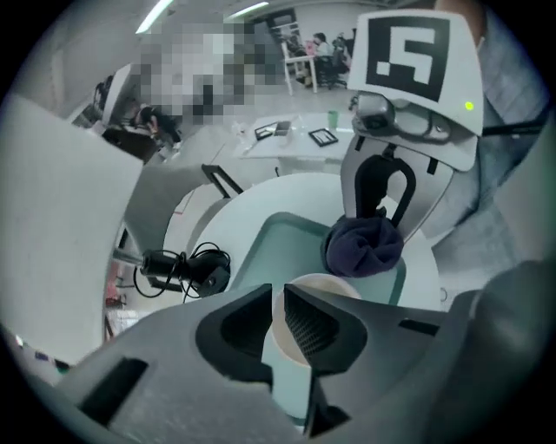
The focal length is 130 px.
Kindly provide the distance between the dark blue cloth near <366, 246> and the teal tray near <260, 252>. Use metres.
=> 0.174
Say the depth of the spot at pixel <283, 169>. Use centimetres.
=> 80.7
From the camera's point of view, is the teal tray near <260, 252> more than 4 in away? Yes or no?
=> Yes.
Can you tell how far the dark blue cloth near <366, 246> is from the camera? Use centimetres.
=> 8.6
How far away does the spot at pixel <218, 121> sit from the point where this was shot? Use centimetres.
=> 246.7
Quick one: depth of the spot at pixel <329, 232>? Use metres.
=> 0.136
